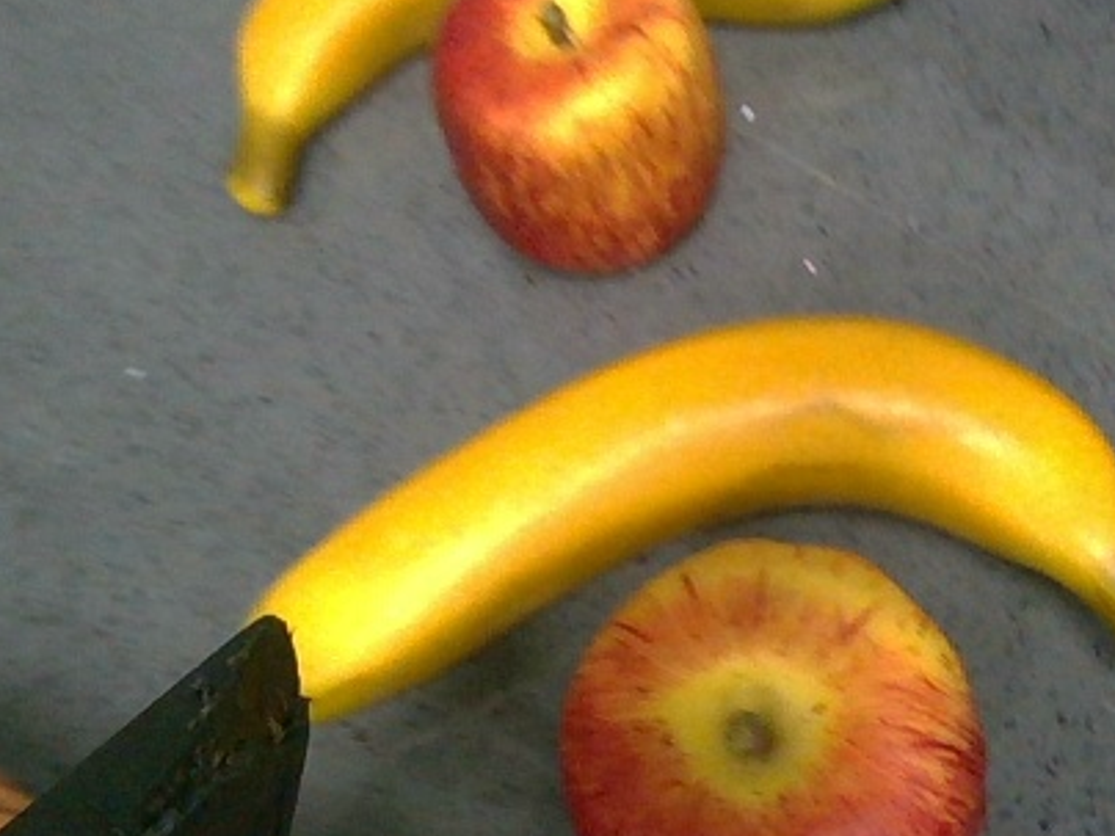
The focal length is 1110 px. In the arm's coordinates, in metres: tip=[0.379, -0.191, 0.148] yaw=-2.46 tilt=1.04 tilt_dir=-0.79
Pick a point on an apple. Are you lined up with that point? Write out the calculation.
Apple: at (776, 746)
Spot straight below the gripper: (763, 779)
Error right in the image: about 0.002 m
Error up in the image: about 0.005 m
Image right, in the arm's axes = (cos(yaw), sin(yaw)) = (cos(-2.46), sin(-2.46)) = (-0.777, -0.630)
Image up, in the arm's axes = (-sin(yaw), cos(yaw)) = (0.630, -0.777)
Move = error right * image right + error up * image up = 0.002 * (-0.777, -0.630) + 0.005 * (0.630, -0.777) = (0.002, -0.005) m
New position = tip + move = (0.379, -0.191) + (0.002, -0.005) = (0.381, -0.196) m
Distance to move = sqrt(0.002^2 + (-0.005)^2) = 0.005 m
Lined up (within 0.02 m)? 0.005 < 0.02, so yes
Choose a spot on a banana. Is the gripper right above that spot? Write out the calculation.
Banana: at (721, 423)
Spot straight below the gripper: (763, 779)
Error right in the image: about -0.007 m
Error up in the image: about 0.071 m
Image right, in the arm's axes = (cos(yaw), sin(yaw)) = (cos(-2.46), sin(-2.46)) = (-0.777, -0.630)
Image up, in the arm's axes = (-sin(yaw), cos(yaw)) = (0.630, -0.777)
Move = error right * image right + error up * image up = -0.007 * (-0.777, -0.630) + 0.071 * (0.630, -0.777) = (0.050, -0.051) m
New position = tip + move = (0.379, -0.191) + (0.050, -0.051) = (0.429, -0.242) m
Distance to move = sqrt(0.050^2 + (-0.051)^2) = 0.071 m
Lined up (within 0.02 m)? 0.071 >= 0.02, so no
